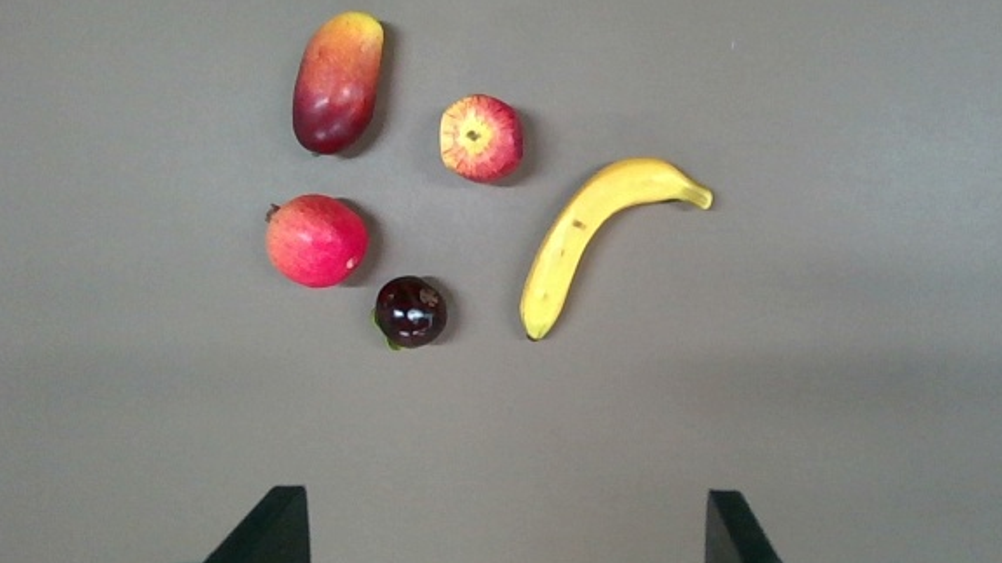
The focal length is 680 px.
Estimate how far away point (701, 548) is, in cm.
59.7
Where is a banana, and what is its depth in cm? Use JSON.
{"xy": [635, 182], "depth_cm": 54.4}
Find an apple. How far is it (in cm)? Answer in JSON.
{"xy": [480, 126], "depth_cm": 52.4}
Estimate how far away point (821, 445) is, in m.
0.580
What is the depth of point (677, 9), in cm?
56.4
